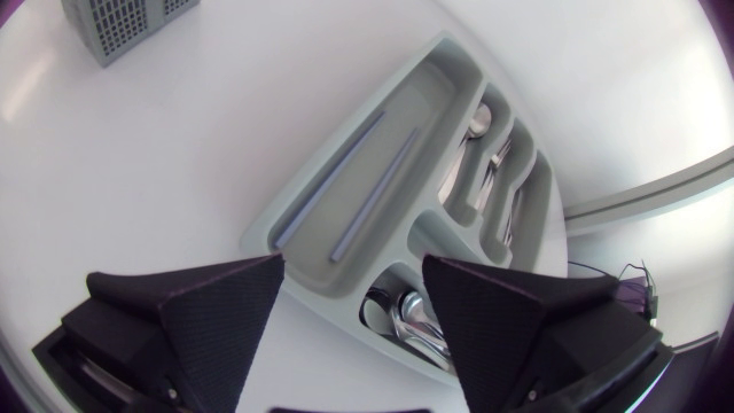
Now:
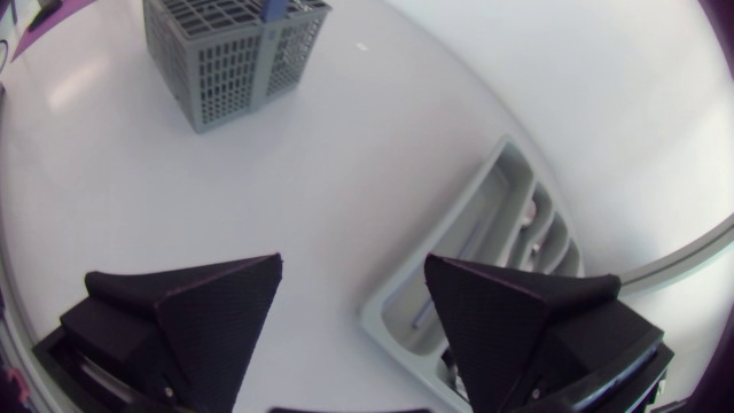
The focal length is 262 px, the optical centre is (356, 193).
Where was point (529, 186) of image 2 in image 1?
[477, 87]
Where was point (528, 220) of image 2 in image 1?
[481, 128]
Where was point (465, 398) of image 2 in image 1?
[416, 349]
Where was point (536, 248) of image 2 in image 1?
[495, 160]
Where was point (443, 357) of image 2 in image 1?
[370, 296]
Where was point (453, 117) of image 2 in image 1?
[381, 20]
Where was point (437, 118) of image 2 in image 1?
[359, 21]
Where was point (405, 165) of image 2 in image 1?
[312, 70]
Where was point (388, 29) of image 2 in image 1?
out of view
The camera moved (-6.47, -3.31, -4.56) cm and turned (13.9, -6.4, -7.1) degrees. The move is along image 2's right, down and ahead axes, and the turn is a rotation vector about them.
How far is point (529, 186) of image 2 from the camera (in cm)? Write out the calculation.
Match in image 1: (477, 87)
Lens distortion: too large to triangulate
Depth ≈ 33.6 cm
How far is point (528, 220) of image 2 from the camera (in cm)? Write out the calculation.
Match in image 1: (481, 128)
Lens distortion: too large to triangulate
Depth ≈ 35.5 cm
